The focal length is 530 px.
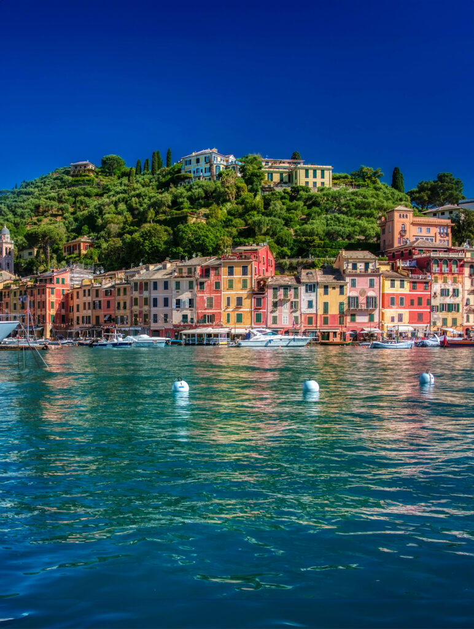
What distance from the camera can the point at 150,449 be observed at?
12172mm

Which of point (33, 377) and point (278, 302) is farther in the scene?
point (278, 302)

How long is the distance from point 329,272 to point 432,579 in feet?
195

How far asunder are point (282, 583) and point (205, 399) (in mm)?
13561

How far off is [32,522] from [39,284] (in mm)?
74031

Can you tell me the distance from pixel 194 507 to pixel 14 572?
9.59 feet

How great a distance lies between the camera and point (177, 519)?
8023 mm

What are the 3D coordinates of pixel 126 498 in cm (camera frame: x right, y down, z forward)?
(-185, 309, 894)

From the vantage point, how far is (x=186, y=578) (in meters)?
6.30

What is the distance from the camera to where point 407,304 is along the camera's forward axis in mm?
63469

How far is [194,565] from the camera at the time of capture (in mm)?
6621

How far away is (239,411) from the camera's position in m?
17.1

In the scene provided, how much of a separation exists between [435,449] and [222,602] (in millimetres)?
7913

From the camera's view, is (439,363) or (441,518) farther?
(439,363)

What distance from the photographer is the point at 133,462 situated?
11148 millimetres

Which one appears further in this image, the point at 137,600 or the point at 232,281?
the point at 232,281

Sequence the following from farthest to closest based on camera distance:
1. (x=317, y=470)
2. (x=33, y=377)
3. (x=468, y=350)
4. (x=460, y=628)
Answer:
1. (x=468, y=350)
2. (x=33, y=377)
3. (x=317, y=470)
4. (x=460, y=628)

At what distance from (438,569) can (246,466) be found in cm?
480

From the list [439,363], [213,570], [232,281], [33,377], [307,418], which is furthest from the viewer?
[232,281]

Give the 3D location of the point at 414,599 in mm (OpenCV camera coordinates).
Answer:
(1938, 3121, 5828)

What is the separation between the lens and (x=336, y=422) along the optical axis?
50.3 ft

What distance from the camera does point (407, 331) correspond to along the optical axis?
62969 millimetres

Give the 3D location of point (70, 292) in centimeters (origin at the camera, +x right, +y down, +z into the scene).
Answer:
(-2399, -324, 7694)
